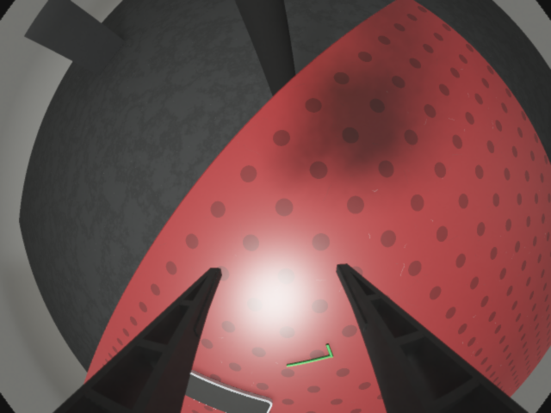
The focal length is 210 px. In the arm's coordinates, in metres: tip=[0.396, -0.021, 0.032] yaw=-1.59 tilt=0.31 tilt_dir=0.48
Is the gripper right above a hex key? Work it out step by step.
Hex key: at (314, 359)
Where the gripper would land: (293, 238)
Offset right in the picture ≈ 0.021 m
Offset up in the picture ≈ -0.130 m
Picture right, in the arm's axes = (cos(yaw), sin(yaw)) = (cos(-1.59), sin(-1.59)) = (-0.019, -1.000)
Picture up, in the arm's axes = (-sin(yaw), cos(yaw)) = (1.000, -0.019)
Move = offset right * picture right + offset up * picture up = 0.021 * (-0.019, -1.000) + (-0.130) * (1.000, -0.019) = (-0.130, -0.019) m
Target = tip + move = (0.396, -0.021) + (-0.130, -0.019) = (0.266, -0.040) m
Length of the move = sqrt((-0.130)^2 + (-0.019)^2) = 0.131 m
Lined up (within 0.02 m)? 0.131 >= 0.02, so no
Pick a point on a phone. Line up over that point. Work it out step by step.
Phone: at (225, 396)
Where the gripper would land: (293, 238)
Offset right in the picture ≈ -0.085 m
Offset up in the picture ≈ -0.214 m
Picture right, in the arm's axes = (cos(yaw), sin(yaw)) = (cos(-1.59), sin(-1.59)) = (-0.019, -1.000)
Picture up, in the arm's axes = (-sin(yaw), cos(yaw)) = (1.000, -0.019)
Move = offset right * picture right + offset up * picture up = -0.085 * (-0.019, -1.000) + (-0.214) * (1.000, -0.019) = (-0.212, 0.089) m
Target = tip + move = (0.396, -0.021) + (-0.212, 0.089) = (0.184, 0.068) m
Length of the move = sqrt((-0.212)^2 + 0.089^2) = 0.230 m
Lined up to begin with (within 0.02 m)? 0.230 >= 0.02, so no
